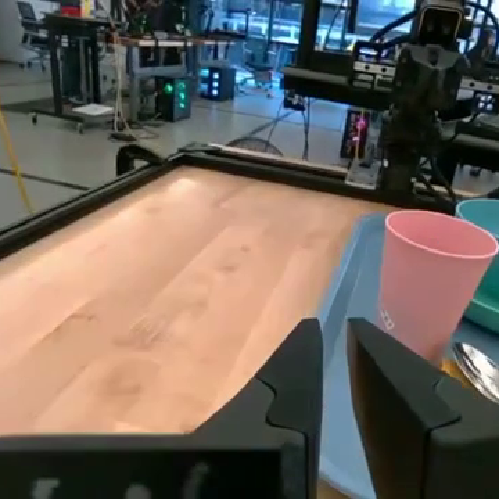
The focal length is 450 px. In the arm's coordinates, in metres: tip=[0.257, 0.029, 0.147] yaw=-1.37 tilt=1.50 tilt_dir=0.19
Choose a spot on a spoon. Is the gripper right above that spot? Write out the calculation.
Spoon: at (492, 381)
Going straight down, the gripper lands: below the picture
Offset right in the picture ≈ 0.157 m
Offset up in the picture ≈ 0.165 m
Picture right, in the arm's axes = (cos(yaw), sin(yaw)) = (cos(-1.37), sin(-1.37)) = (0.199, -0.980)
Picture up, in the arm's axes = (-sin(yaw), cos(yaw)) = (0.980, 0.199)
Move = offset right · picture right + offset up · picture up = 0.157 · (0.199, -0.980) + 0.165 · (0.980, 0.199) = (0.193, -0.121) m
New position = tip + move = (0.257, 0.029) + (0.193, -0.121) = (0.450, -0.092) m
Distance to move = √(0.193² + (-0.121)²) = 0.228 m
Lined up (within 0.02 m)? 0.228 ≥ 0.02, so no
